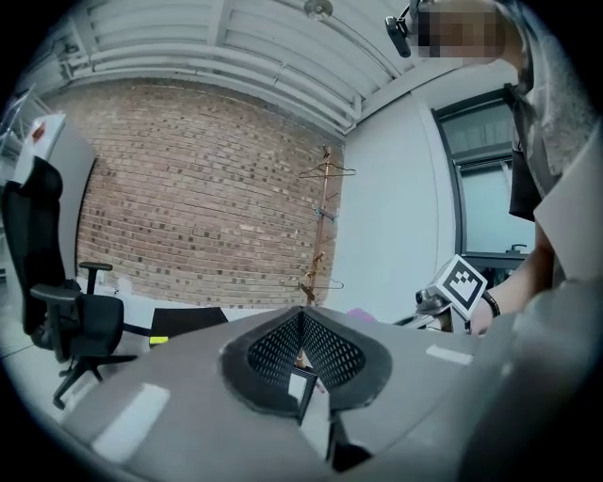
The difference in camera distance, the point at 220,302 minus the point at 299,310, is 98.5 cm.
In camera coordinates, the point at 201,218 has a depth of 101.2 cm.
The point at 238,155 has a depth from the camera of 112.8 cm.
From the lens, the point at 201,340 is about 5.6 cm away.
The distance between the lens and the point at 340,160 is 170.0 cm.
